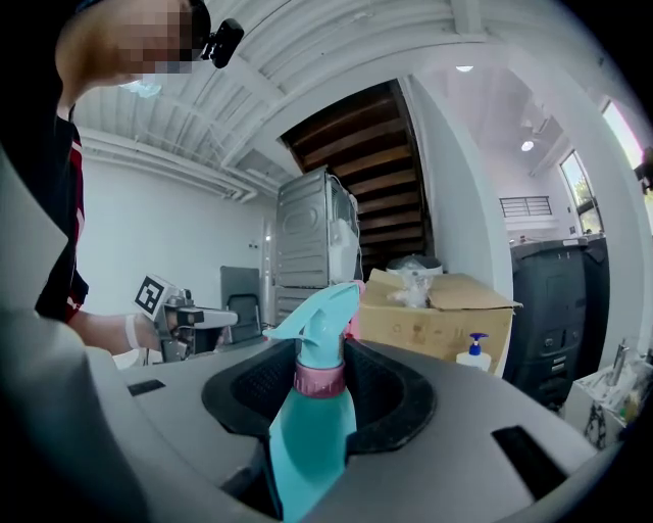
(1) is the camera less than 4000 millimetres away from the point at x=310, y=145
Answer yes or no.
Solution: Yes
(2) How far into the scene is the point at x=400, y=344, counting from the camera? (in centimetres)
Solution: The camera is 42.6 centimetres from the point at x=400, y=344.
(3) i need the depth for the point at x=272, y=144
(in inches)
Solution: That's 54.8 inches.
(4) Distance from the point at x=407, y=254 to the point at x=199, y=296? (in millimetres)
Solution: I'd say 3059 millimetres.
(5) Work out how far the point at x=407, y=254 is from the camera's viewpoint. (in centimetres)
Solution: 222.8 centimetres.
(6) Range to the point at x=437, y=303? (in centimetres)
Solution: Depth: 40.7 centimetres.
